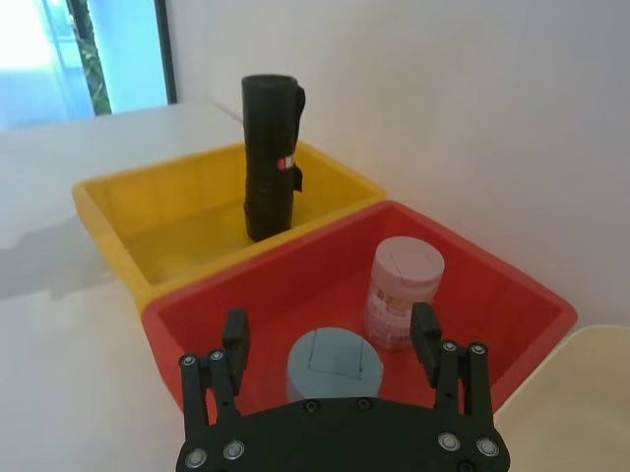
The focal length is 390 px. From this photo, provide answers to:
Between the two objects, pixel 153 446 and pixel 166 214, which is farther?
pixel 166 214

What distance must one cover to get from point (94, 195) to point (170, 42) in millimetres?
592

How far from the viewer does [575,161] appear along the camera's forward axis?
0.284 m

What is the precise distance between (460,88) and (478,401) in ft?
0.940

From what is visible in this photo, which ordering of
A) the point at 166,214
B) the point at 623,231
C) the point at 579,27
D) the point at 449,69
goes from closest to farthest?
the point at 579,27
the point at 623,231
the point at 449,69
the point at 166,214

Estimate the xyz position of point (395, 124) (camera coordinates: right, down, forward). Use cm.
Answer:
(8.9, -12.1, 41.6)

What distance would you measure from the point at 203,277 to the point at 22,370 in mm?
153

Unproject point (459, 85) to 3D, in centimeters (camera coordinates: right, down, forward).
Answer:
(12.8, -13.3, 33.7)

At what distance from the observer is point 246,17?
1.863ft

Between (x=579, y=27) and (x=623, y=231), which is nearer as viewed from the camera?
(x=579, y=27)

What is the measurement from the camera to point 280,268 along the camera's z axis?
0.298m

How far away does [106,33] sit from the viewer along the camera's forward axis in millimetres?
1264

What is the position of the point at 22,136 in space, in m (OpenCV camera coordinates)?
(-0.440, -0.152, 0.582)

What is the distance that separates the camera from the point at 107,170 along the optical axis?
20.23 inches

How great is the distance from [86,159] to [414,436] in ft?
1.868

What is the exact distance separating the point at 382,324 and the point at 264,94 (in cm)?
20.5

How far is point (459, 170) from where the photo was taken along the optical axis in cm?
37.2

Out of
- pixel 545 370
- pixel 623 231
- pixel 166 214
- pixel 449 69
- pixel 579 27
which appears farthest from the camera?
pixel 166 214

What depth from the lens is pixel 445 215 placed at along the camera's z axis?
402 millimetres

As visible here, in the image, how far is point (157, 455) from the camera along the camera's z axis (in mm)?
239

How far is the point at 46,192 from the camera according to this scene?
46.3 centimetres

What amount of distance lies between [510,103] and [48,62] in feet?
8.377
